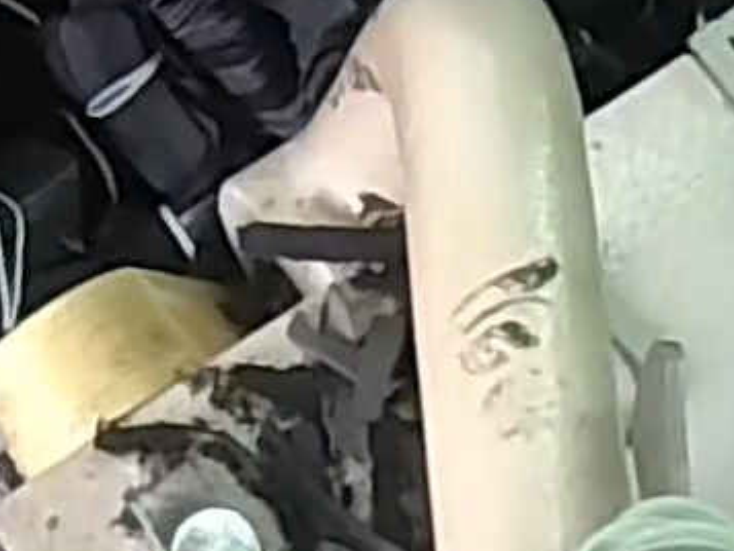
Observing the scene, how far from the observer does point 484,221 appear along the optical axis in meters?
0.322

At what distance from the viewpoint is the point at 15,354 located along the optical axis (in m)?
0.421

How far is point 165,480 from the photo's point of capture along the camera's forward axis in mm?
405

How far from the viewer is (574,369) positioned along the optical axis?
310 mm

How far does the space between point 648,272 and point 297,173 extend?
0.355 ft

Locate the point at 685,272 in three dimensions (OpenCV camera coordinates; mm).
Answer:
(90, -1, 444)

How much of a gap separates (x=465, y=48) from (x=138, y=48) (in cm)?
20.3

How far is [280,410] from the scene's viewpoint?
0.416 m

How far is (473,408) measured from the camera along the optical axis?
0.307 metres

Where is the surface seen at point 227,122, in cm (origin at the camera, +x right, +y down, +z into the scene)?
(-5.0, -5.4, 52.7)

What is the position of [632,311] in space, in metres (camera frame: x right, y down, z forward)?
(0.074, 0.010, 0.439)

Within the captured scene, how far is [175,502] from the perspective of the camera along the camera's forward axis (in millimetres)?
402

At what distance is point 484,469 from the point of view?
0.303 m

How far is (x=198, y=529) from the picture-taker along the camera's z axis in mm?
390
